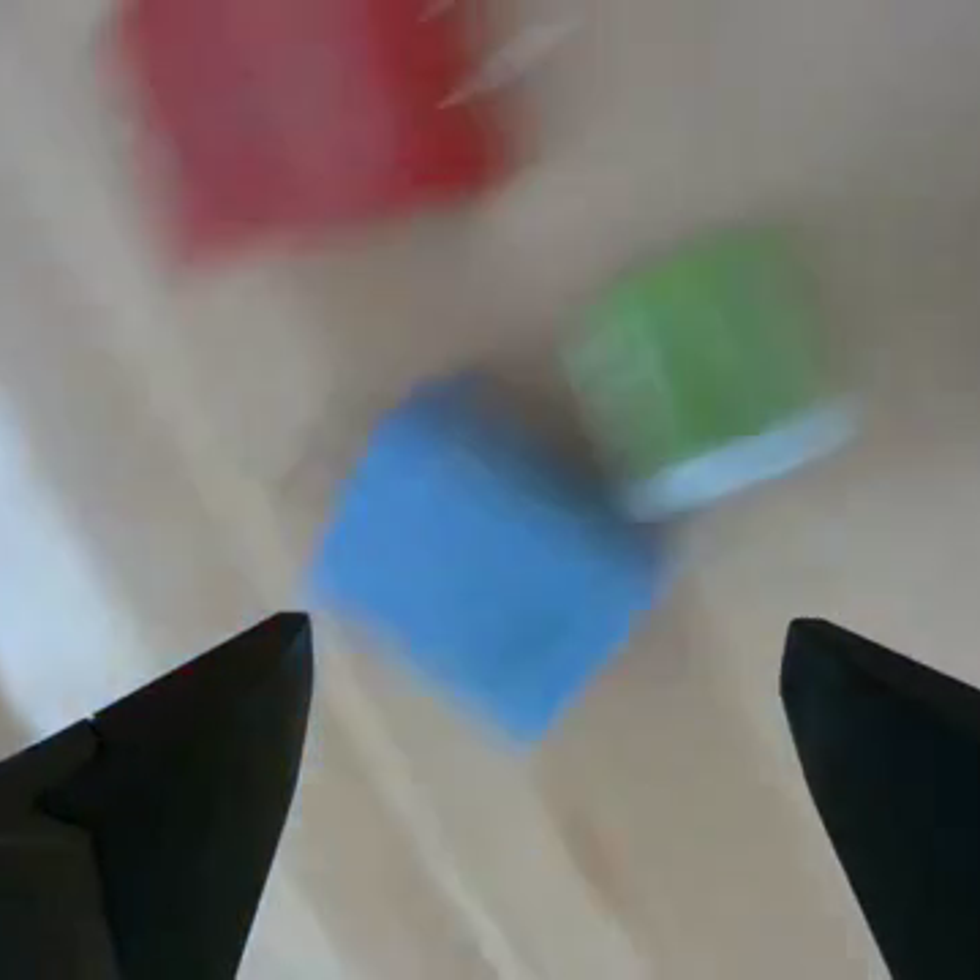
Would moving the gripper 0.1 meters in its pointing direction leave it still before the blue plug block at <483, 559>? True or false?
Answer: False
